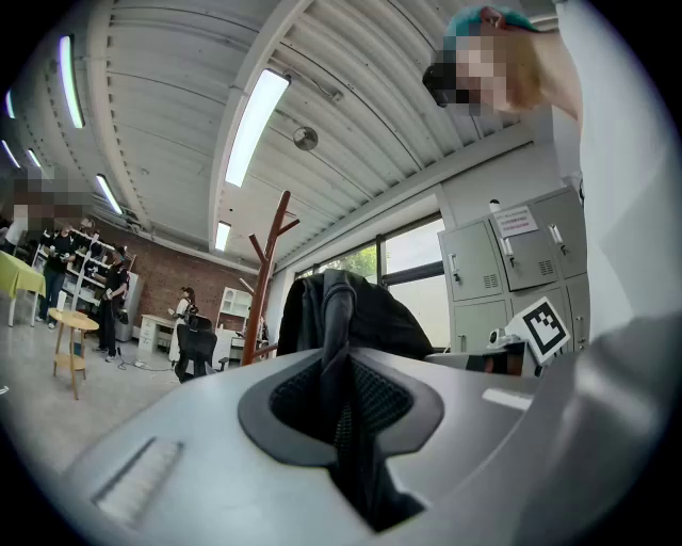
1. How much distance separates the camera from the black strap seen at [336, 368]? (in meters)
0.092 meters
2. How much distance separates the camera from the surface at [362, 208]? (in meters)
2.218 meters
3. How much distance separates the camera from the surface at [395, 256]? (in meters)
2.129 meters
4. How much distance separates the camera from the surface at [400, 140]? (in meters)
1.291 meters
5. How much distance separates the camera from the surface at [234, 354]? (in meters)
3.465 meters
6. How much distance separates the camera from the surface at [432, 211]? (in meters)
1.786 meters
